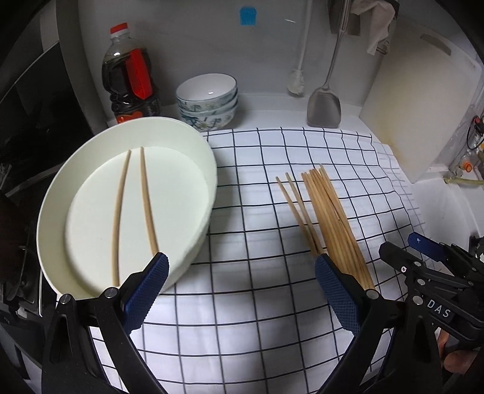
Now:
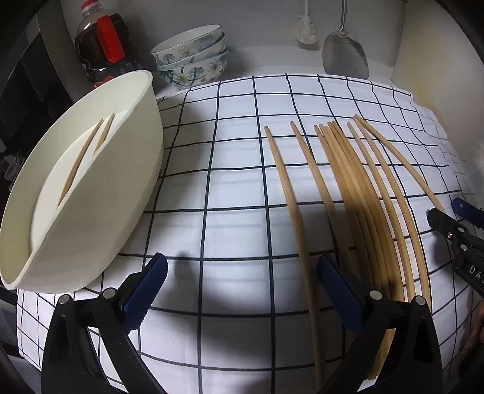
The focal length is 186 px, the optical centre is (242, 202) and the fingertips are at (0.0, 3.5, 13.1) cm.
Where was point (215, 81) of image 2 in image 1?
[228, 128]
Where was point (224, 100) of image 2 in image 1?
[239, 149]
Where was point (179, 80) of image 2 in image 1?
[200, 126]
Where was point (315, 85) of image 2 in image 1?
[301, 137]
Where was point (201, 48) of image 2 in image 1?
[222, 103]
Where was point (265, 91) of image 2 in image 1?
[267, 144]
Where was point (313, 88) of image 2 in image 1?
[300, 140]
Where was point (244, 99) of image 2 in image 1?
[253, 149]
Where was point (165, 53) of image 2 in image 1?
[194, 103]
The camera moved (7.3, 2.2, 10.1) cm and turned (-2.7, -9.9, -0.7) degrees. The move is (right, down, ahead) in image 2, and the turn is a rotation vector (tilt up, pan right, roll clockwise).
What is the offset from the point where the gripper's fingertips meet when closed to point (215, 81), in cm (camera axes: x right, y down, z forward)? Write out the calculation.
Match in image 1: (228, 128)
Lens distortion: too large to triangulate
Depth: about 25.3 cm
Right of the camera: about -4.3 cm
Down from the camera: about -19.6 cm
From the fingertips = (right, down, depth) - fingertips = (-4.3, -19.6, 25.3) - (0.0, 3.5, 13.1) = (-4.3, -23.1, 12.2) cm
Between the fingers? no
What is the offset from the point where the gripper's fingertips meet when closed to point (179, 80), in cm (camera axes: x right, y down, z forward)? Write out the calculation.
Match in image 1: (200, 126)
Lens distortion: too large to triangulate
Depth: about 22.0 cm
Right of the camera: about -9.2 cm
Down from the camera: about -17.9 cm
From the fingertips = (right, down, depth) - fingertips = (-9.2, -17.9, 22.0) - (0.0, 3.5, 13.1) = (-9.2, -21.4, 8.9) cm
Between the fingers? no
